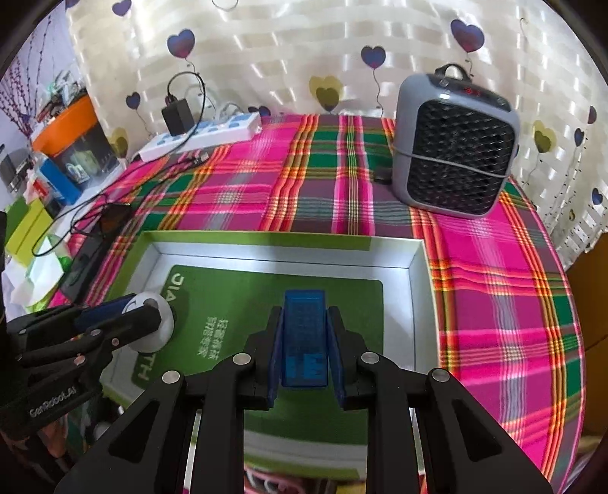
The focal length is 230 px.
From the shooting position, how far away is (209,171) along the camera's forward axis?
0.951 ft

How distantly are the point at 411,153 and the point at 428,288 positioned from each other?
0.110m

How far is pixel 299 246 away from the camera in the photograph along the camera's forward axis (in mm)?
169

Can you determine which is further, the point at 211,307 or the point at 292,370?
the point at 211,307

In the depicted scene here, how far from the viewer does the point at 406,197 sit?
199 millimetres

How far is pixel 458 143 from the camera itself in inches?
5.45

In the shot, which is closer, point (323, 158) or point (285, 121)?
point (323, 158)

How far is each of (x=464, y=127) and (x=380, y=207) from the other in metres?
0.113

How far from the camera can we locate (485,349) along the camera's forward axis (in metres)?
0.123

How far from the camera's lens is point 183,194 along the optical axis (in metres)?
0.267

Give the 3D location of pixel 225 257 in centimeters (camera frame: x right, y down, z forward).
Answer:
(-6.5, 0.2, 19.2)

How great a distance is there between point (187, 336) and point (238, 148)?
0.284 meters

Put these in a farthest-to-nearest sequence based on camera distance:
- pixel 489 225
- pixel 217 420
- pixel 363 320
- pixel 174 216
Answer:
pixel 174 216 → pixel 489 225 → pixel 363 320 → pixel 217 420

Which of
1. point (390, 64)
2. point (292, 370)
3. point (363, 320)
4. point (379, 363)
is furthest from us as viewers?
point (390, 64)

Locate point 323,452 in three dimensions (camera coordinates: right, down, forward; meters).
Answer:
(0.013, 0.118, 0.103)

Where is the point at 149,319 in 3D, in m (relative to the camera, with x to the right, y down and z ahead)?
(-0.098, 0.041, 0.123)

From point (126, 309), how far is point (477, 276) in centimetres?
27.8

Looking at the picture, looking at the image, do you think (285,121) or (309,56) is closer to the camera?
(309,56)

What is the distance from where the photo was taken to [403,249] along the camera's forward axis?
154 mm

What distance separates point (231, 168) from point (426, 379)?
306 mm

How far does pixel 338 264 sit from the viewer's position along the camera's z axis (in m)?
0.178

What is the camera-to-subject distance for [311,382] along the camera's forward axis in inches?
3.78

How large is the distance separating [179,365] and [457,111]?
0.279 meters
